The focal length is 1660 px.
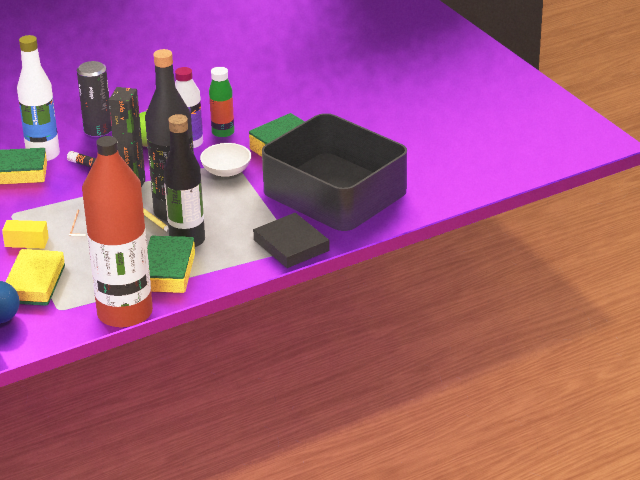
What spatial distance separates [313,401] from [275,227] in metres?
0.725

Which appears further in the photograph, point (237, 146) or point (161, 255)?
point (237, 146)

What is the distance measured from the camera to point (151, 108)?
2.715m

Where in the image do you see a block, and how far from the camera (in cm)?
(25,234), 274.3 cm

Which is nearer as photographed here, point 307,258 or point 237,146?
point 307,258

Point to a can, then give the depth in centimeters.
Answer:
(94, 98), 299.5 centimeters

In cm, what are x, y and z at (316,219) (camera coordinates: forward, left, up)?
(280.9, 0.6, 3.5)

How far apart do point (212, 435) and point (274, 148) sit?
2.335 feet

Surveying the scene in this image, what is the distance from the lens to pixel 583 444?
10.706ft

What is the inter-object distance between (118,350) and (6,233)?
0.830 m

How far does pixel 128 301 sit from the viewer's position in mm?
2551

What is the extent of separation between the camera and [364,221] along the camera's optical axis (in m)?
2.803

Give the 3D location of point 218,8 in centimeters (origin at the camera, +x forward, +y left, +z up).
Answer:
(346.3, 21.2, 48.3)

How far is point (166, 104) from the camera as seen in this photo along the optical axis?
2.701 meters

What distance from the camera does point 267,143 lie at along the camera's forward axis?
115.95 inches

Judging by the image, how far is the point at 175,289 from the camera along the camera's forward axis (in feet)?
8.669

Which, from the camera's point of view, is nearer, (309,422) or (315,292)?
(309,422)

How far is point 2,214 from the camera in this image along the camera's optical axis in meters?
2.843

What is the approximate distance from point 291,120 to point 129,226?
60.9cm
